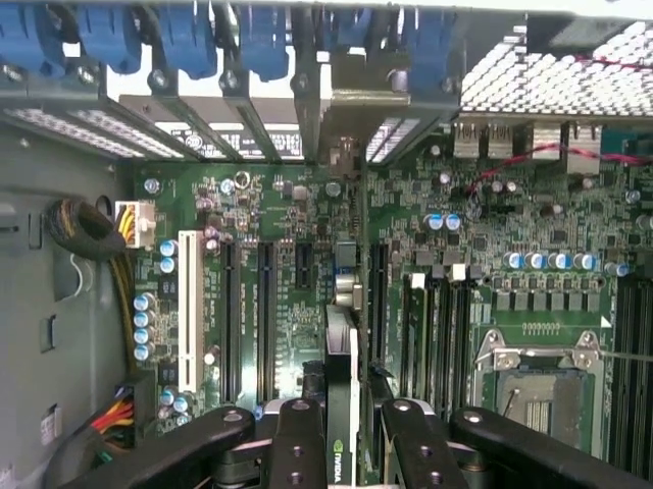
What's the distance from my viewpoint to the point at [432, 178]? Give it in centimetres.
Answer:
22.4 centimetres.
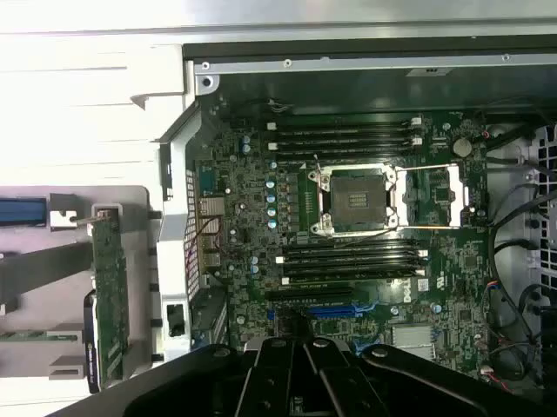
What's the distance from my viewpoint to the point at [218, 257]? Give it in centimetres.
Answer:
34.3 centimetres.
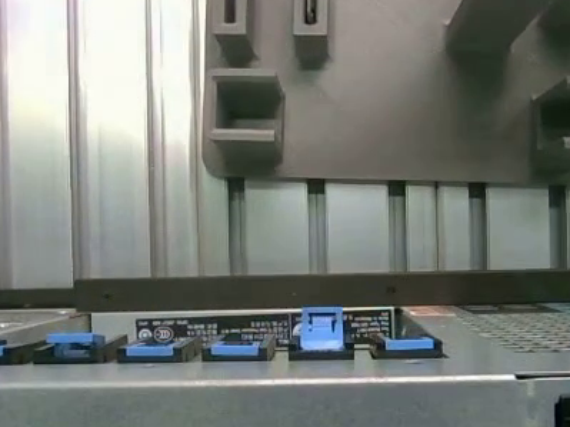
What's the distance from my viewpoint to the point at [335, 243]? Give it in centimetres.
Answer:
27.8 centimetres.
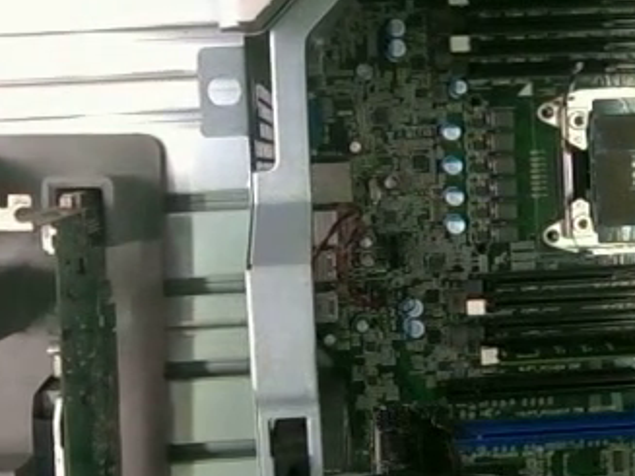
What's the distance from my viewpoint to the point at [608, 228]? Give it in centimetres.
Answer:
33.9 centimetres.
